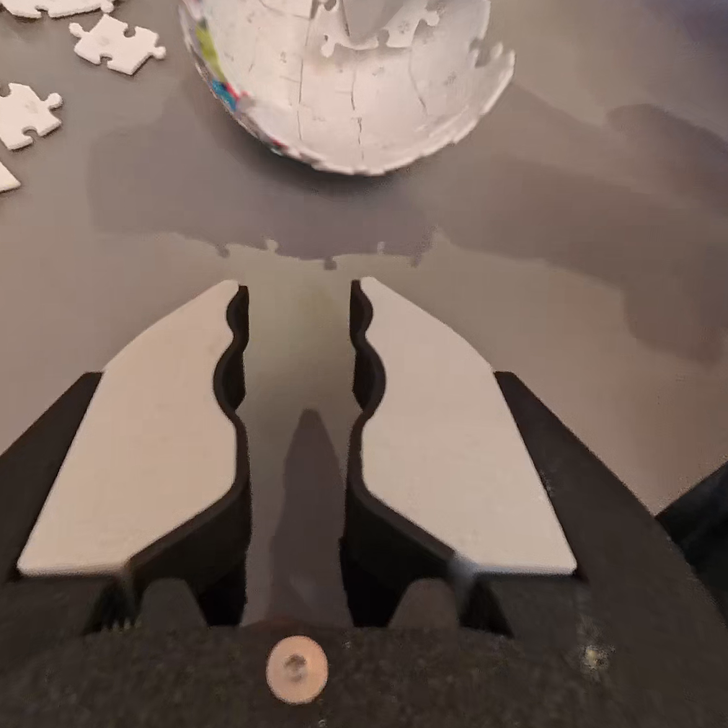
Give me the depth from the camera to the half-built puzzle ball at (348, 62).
About 21.1cm from the camera.
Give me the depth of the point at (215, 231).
About 19.2cm from the camera.
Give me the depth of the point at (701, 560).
About 31.7cm from the camera.
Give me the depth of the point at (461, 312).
About 21.5cm from the camera.
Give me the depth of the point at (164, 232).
About 18.5cm from the camera.
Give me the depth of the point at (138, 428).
About 7.9cm from the camera.
